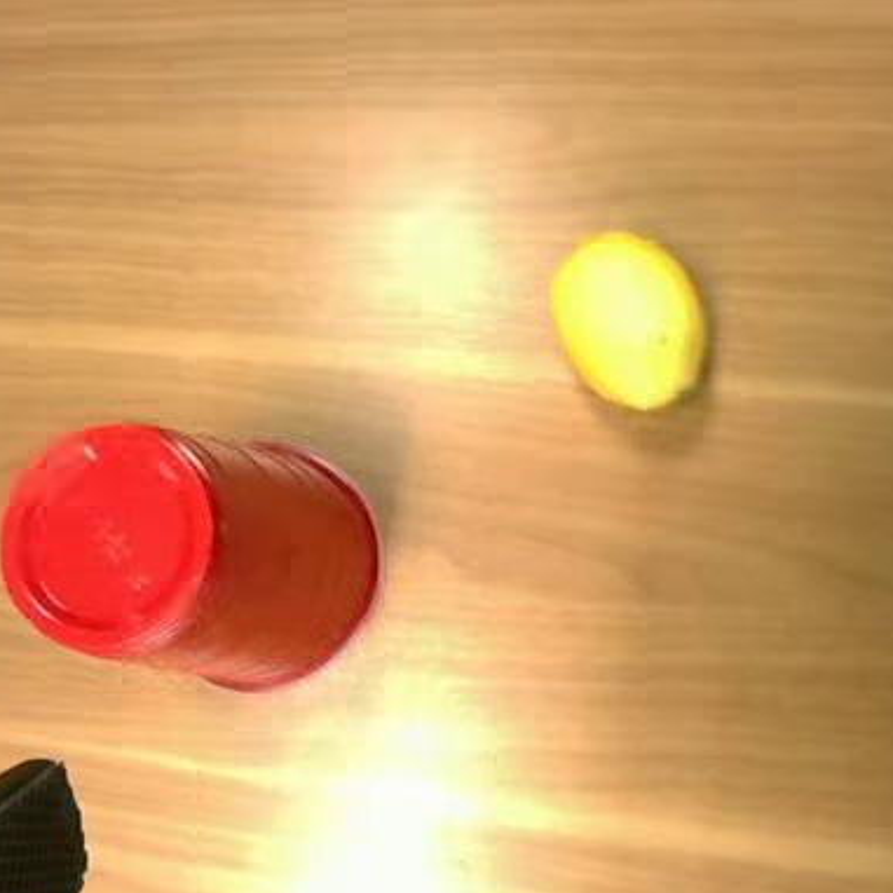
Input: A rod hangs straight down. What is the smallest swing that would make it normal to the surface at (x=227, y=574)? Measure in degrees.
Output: 79°
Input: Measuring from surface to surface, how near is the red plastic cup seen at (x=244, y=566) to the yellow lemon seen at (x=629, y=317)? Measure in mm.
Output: 90 mm
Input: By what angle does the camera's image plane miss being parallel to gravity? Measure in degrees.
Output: 75°
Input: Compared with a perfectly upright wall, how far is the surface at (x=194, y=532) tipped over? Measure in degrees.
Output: 87°
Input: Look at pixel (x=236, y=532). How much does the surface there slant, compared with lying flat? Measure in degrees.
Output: 80°
